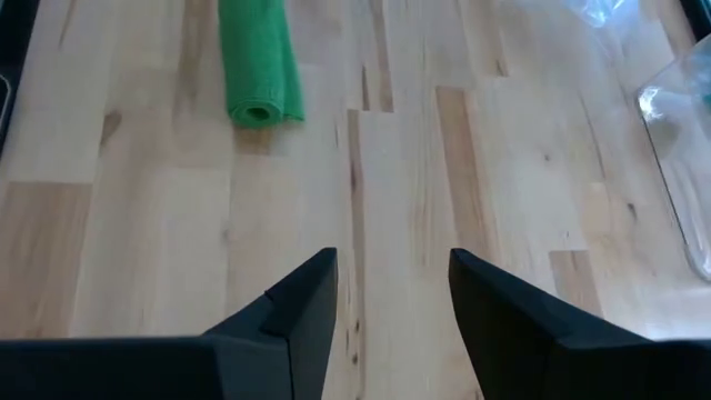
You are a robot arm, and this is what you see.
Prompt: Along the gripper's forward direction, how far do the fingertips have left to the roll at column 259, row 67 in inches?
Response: The roll at column 259, row 67 lies ahead of the gripper tips, along the gripper axis, by 6.9 inches.

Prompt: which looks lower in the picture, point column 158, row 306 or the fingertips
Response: In the picture, point column 158, row 306 appears lower than the fingertips.

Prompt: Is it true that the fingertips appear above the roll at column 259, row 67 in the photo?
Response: No.

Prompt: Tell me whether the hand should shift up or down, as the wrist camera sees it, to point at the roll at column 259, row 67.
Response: In the wrist camera image, pointing straight at the roll at column 259, row 67 requires the gripper to move up.

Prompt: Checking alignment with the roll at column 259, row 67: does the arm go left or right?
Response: The side of the gripper that the roll at column 259, row 67 is on is the left.

